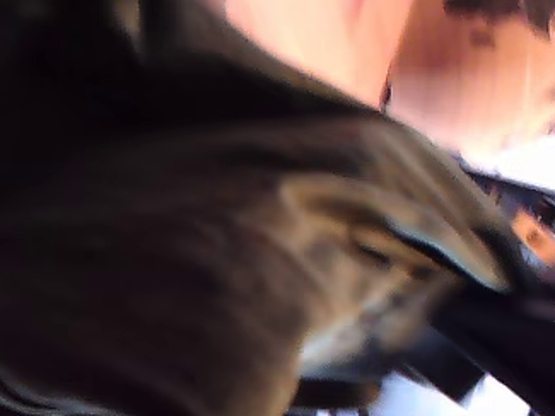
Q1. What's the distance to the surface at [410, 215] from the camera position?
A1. 18.9 centimeters

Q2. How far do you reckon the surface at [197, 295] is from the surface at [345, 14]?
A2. 40.8 centimeters

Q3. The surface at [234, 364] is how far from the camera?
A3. 11.6 centimeters

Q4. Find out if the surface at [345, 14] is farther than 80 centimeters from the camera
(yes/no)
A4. no

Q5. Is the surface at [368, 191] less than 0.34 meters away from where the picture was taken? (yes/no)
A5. yes

